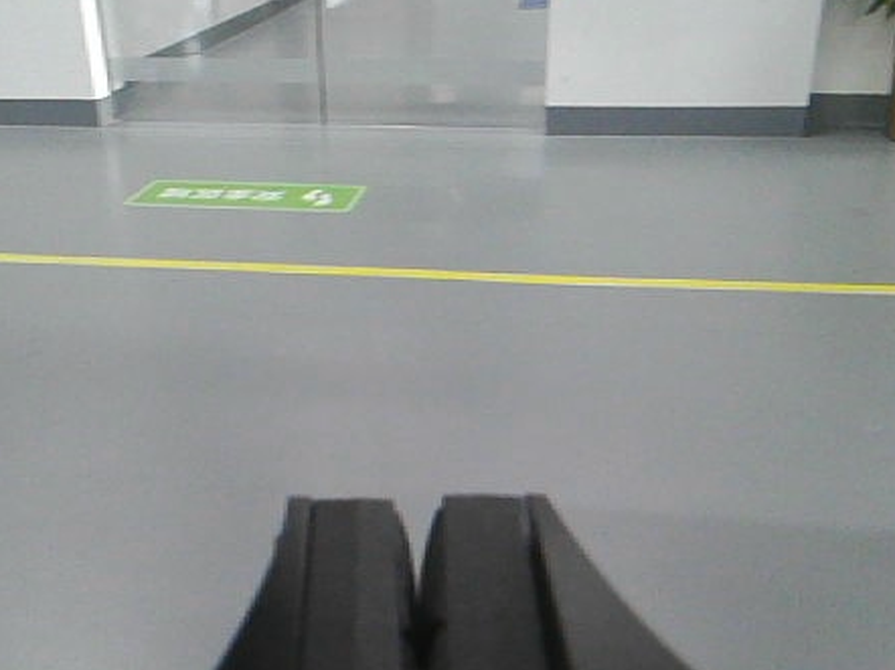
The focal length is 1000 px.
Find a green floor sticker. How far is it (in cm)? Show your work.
Pixel: (337, 199)
Edges: (138, 192), (359, 199)
Apparent size = sqrt((359 - 138)^2 + (199 - 192)^2) = 221 px
Physical size ≈ 71.2 cm
Distance = focal length * physical size / apparent size = 1000 * 71.2 / 221 = 322.2 cm
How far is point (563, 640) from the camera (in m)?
0.104
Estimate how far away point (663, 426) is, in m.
1.842
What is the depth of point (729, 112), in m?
3.596
